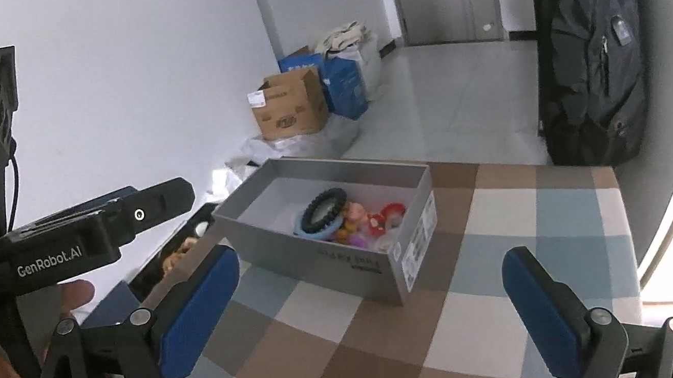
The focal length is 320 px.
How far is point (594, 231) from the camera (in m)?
0.21
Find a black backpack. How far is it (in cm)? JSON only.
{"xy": [592, 69], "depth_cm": 33.7}
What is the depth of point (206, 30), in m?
1.02
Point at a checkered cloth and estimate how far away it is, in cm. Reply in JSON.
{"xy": [305, 374], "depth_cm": 17.9}
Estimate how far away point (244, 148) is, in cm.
123.5
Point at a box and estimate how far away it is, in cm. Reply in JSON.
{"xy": [288, 107], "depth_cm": 117.0}
